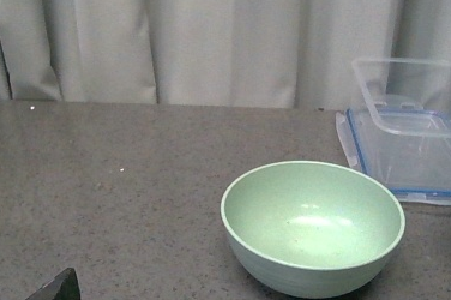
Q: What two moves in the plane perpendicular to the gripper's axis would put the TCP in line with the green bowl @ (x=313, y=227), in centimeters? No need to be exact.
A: Right: 7 cm and down: 18 cm.
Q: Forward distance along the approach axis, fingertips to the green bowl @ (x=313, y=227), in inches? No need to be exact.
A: 10 in.
